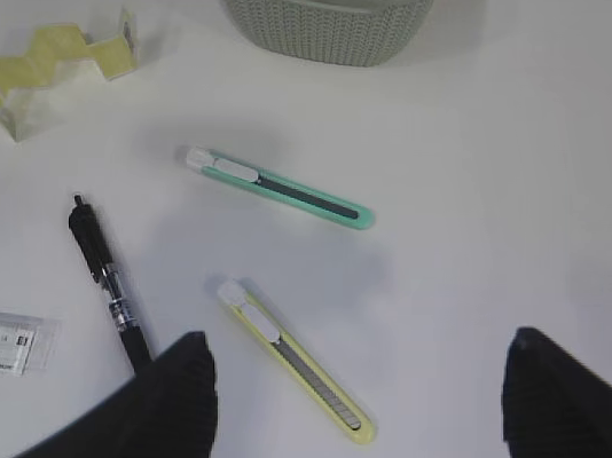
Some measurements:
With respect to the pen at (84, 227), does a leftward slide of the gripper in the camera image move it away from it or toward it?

Toward it.

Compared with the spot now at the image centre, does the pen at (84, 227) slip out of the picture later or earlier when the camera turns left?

Later.

